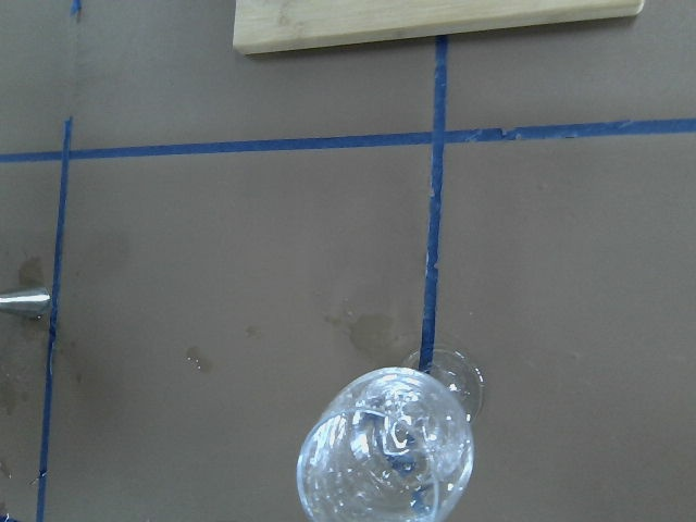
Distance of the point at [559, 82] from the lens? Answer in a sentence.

The picture puts the point at [559, 82] at a depth of 37.9 centimeters.

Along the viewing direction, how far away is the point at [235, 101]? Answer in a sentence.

The camera is separated from the point at [235, 101] by 47.4 centimeters.

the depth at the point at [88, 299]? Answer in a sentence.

The distance from the camera to the point at [88, 299] comes out to 52.2 centimeters.

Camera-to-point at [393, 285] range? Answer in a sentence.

Looking through the camera, the point at [393, 285] is about 41.4 centimeters away.

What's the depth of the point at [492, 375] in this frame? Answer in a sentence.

The picture puts the point at [492, 375] at a depth of 38.4 centimeters.

